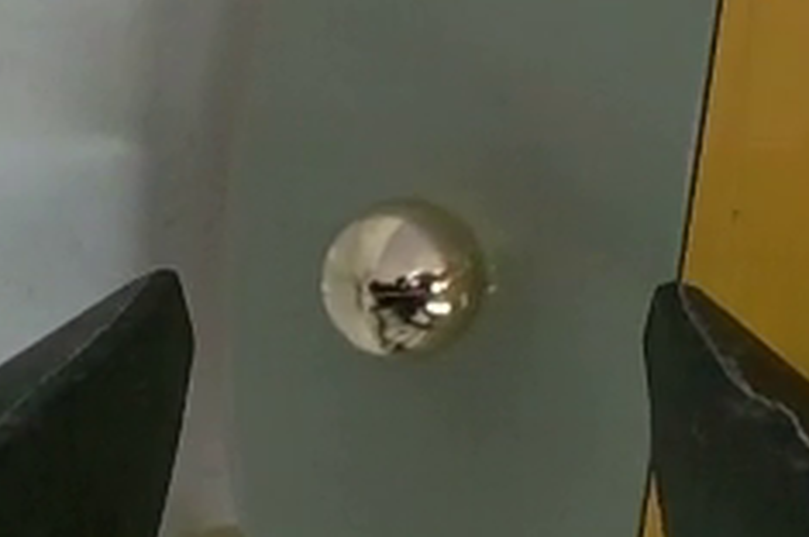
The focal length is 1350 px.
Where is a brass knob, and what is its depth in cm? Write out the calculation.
Location: (404, 270)
Opposite edges: (345, 338), (459, 223)
Size in the image = √((459 − 345)² + (338 − 223)²) = 162 px
Physical size ≈ 2.2 cm
Distance = focal length × physical size ÷ size in the image = 1350 × 2.2 ÷ 162 = 18.3 cm
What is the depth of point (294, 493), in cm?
21.0
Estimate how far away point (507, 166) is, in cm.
18.5
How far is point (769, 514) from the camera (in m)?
0.09
